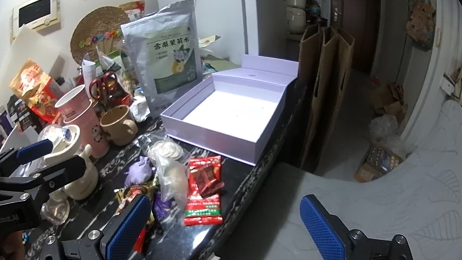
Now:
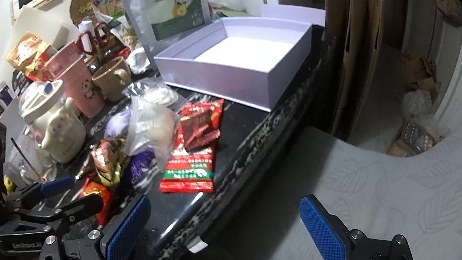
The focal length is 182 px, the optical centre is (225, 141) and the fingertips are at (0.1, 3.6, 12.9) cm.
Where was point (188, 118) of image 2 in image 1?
[196, 171]
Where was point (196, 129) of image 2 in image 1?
[207, 181]
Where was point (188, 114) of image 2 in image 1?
[195, 168]
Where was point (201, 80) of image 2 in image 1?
[201, 139]
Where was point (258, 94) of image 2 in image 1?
[247, 154]
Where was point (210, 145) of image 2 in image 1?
[217, 192]
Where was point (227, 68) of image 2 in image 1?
[224, 135]
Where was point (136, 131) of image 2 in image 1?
[165, 184]
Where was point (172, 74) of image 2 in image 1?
[176, 130]
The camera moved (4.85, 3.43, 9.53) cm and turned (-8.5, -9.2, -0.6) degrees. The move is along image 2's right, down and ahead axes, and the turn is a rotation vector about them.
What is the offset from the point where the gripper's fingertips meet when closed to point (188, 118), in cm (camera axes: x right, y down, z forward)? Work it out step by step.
Match in image 1: (196, 171)
Lens distortion: small
With the camera's turn undone = (196, 171) rotated by (8.5, 9.2, 0.6) degrees = (226, 143)
Shift in x = 226 - 188 = 38 px
Pixels from centre = 226 - 225 = 1 px
Depth = (focal length * move right - pixels from centre * move ahead) / shift = (182 * 4.85 - 1 * 9.53) / 38 = (882.7 - 9.53) / 38 = 873.17 / 38 = 23.0 cm
Right of the camera = (x - centre x) * depth / focal length = (188 - 225) * 23.0 / 182 = -4.7 cm
Down from the camera = (y - centre y) * depth / focal length = (118 - 141) * 23.0 / 182 = -2.9 cm
Offset = (right, down, depth) - fingertips = (-4.7, -2.9, 23.0) - (0.1, 3.6, 12.9) = (-4.8, -6.5, 10.1) cm
If I closed now, would that point be between the fingertips? no
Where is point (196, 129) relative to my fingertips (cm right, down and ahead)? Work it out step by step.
Match in image 1: (207, 181)
Lens distortion: small
With the camera's turn undone = (207, 181) rotated by (8.5, 9.2, 0.6) degrees = (236, 153)
Shift in x = 236 - 196 = 40 px
Pixels from centre = 236 - 225 = 11 px
Depth = (focal length * move right - pixels from centre * move ahead) / shift = (182 * 4.85 - 11 * 9.53) / 40 = (882.7 - 104.83) / 40 = 777.87 / 40 = 19.4 cm
Right of the camera = (x - centre x) * depth / focal length = (196 - 225) * 19.4 / 182 = -3.1 cm
Down from the camera = (y - centre y) * depth / focal length = (129 - 141) * 19.4 / 182 = -1.3 cm
Offset = (right, down, depth) - fingertips = (-3.1, -1.3, 19.4) - (0.1, 3.6, 12.9) = (-3.2, -4.9, 6.5) cm
If I closed now, would that point be between the fingertips? no
